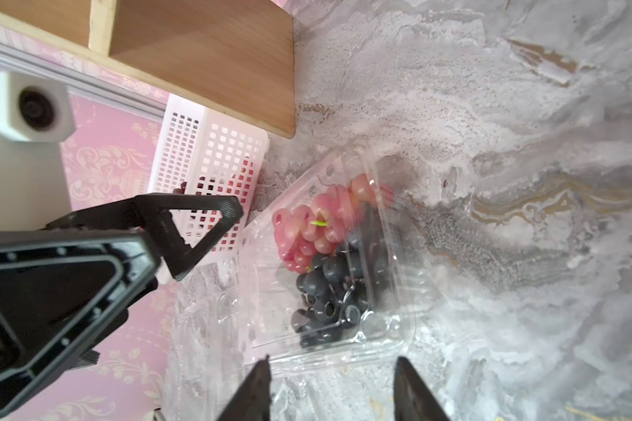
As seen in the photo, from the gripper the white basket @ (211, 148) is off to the left.
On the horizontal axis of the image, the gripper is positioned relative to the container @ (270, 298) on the right.
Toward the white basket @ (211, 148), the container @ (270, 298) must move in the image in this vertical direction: up.
